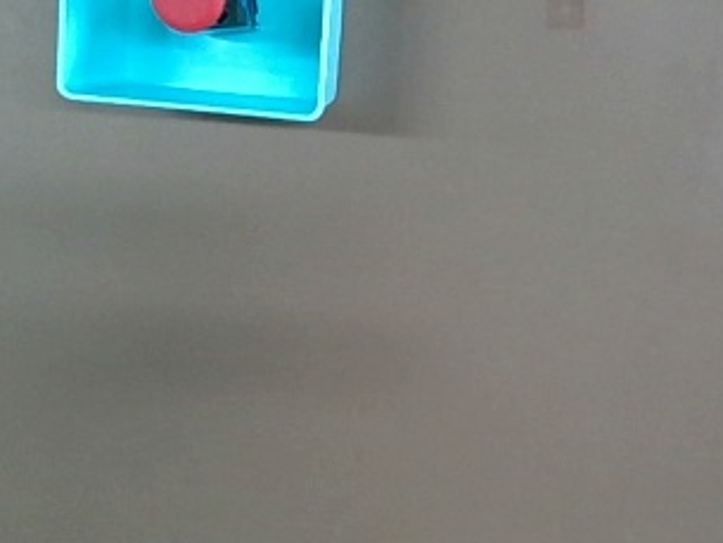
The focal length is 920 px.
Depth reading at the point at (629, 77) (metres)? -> 0.541 m
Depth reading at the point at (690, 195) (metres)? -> 0.549 m
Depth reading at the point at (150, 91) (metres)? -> 0.566 m
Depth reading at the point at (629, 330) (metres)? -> 0.572 m
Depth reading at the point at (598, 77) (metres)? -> 0.544 m
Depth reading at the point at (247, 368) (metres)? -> 0.616 m
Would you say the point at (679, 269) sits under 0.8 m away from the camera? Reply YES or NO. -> YES
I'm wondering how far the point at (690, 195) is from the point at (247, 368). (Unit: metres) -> 0.304 m
